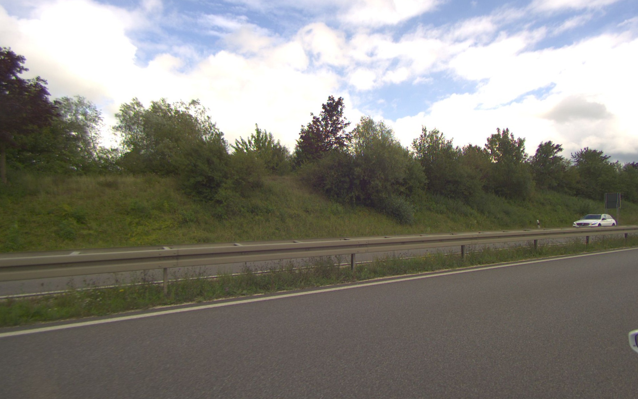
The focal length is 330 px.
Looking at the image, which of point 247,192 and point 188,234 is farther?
point 247,192

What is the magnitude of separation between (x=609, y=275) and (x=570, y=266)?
88 cm

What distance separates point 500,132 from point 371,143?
965 inches

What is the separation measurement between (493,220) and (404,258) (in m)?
28.4

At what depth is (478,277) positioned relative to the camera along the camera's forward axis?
6846mm

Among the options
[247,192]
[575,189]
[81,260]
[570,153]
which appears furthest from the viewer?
[570,153]

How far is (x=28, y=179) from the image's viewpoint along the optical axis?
1903cm

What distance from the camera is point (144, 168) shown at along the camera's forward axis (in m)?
26.1

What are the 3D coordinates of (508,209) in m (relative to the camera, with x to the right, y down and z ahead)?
(20.77, 1.08, 36.17)

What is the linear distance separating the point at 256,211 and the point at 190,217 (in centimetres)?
416

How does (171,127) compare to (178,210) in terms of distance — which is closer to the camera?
(178,210)

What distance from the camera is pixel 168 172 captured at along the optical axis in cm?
2657

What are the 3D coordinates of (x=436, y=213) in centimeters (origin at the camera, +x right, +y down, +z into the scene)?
(1083, 122, 3054)

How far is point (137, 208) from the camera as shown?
18805mm

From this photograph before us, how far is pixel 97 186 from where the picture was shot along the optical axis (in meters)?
20.3

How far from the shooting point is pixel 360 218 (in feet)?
82.7

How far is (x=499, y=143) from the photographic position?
134 ft

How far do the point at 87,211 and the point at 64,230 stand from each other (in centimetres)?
206

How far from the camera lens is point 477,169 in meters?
35.5

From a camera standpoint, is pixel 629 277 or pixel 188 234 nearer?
pixel 629 277

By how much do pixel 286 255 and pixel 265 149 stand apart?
26481mm

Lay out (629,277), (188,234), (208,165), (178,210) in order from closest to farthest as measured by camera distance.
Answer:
(629,277) → (188,234) → (178,210) → (208,165)

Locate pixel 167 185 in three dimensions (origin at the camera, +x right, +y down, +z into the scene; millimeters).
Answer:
(-10040, -875, 22093)
